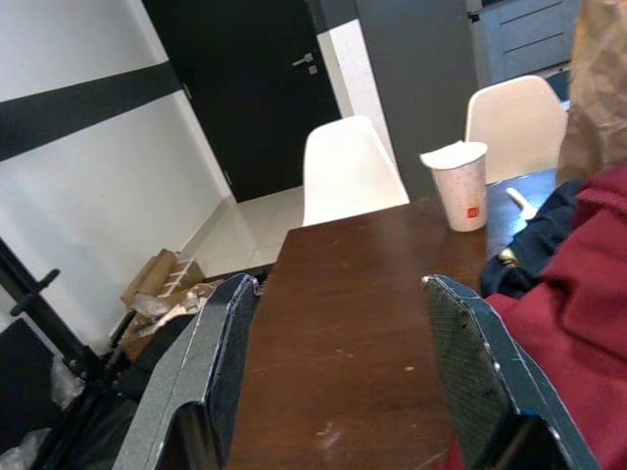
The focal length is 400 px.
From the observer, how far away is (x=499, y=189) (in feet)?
2.359

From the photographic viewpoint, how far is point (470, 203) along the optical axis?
0.620 meters

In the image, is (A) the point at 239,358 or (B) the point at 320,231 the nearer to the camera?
(A) the point at 239,358

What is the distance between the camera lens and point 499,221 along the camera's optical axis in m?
0.630

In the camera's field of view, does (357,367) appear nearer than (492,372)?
No

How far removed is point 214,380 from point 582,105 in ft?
1.661

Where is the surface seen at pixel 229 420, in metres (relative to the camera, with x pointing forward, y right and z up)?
(0.081, -0.017, -0.038)

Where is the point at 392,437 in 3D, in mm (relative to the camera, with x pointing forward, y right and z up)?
(374, 74, -193)

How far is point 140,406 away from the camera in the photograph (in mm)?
67

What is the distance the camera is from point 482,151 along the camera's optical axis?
0.593 meters

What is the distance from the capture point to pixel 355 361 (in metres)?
0.476

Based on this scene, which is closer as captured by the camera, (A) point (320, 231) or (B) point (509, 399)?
(B) point (509, 399)

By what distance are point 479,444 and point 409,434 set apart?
1.097 ft

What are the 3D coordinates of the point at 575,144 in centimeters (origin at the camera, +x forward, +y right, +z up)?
(46.6, 30.9, 10.5)

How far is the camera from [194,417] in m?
0.066

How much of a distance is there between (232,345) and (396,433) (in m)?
0.350

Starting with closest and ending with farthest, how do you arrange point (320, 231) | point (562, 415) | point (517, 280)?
point (562, 415), point (517, 280), point (320, 231)

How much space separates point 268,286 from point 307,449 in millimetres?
341

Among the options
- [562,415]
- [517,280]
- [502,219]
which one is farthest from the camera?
[502,219]

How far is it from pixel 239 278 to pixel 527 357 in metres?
0.067

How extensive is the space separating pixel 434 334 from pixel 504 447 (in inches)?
1.59

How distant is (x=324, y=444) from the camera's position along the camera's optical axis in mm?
397

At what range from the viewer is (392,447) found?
0.364 metres
